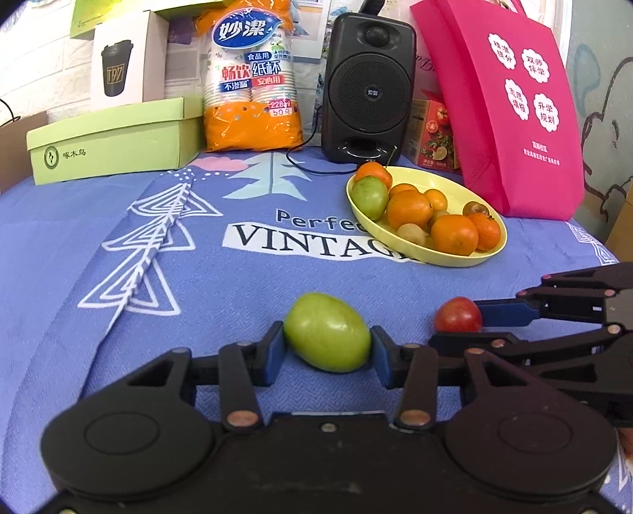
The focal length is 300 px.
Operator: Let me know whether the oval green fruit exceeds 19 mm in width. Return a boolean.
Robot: true
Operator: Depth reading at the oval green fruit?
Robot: ~133 mm
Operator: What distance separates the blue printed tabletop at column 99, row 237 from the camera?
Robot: ~202 mm
